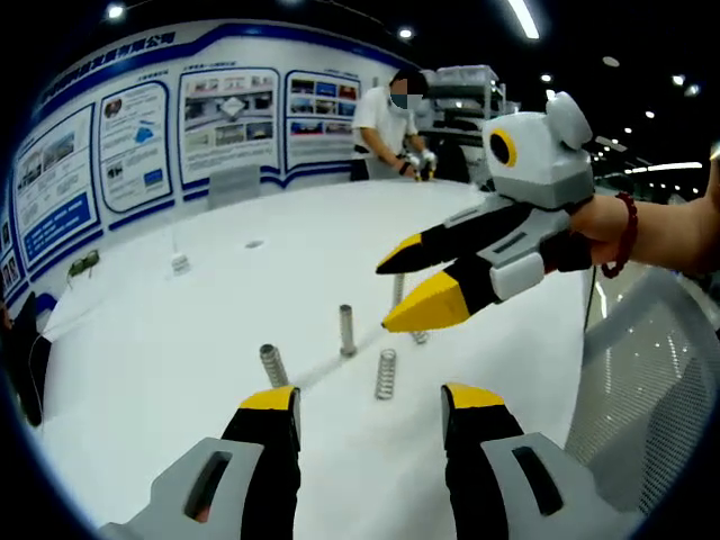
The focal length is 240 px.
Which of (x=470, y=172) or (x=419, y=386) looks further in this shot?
(x=470, y=172)

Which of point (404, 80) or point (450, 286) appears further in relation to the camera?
point (404, 80)

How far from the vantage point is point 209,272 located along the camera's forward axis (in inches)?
14.71

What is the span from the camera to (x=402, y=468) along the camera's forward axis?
0.424 ft

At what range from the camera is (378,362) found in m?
0.223

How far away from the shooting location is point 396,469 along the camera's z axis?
129 millimetres

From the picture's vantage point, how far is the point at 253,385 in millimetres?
190

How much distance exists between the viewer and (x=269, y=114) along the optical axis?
5.619 ft

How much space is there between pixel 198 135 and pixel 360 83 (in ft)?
6.308

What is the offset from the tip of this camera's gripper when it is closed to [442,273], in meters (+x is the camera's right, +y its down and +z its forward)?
(0.041, -0.060, 0.017)

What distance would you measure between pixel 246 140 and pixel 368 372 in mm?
2256

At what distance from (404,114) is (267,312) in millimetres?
1647

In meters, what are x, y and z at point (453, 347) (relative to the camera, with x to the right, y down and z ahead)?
(0.095, 0.077, 0.238)

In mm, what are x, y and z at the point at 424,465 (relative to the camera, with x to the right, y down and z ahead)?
(43, 139, 130)

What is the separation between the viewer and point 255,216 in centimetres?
69.4

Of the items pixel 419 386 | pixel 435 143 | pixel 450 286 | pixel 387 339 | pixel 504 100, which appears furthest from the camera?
pixel 435 143

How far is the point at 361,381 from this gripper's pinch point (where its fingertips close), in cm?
9.5

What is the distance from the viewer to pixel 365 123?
1273 mm

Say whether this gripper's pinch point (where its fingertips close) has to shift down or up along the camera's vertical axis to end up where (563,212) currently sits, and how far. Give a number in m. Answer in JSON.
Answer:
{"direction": "up", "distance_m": 0.097}

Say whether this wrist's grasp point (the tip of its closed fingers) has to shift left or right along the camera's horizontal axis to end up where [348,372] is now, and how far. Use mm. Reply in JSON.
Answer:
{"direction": "left", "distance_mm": 21}

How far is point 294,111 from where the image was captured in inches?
73.44

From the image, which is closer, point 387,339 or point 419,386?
point 419,386

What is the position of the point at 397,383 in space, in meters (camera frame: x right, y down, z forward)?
(0.029, 0.098, 0.201)

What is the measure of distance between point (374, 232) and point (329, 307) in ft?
0.962

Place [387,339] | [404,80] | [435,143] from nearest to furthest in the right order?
[387,339] → [404,80] → [435,143]

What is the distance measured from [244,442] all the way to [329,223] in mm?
583

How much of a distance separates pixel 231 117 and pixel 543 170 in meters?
2.293
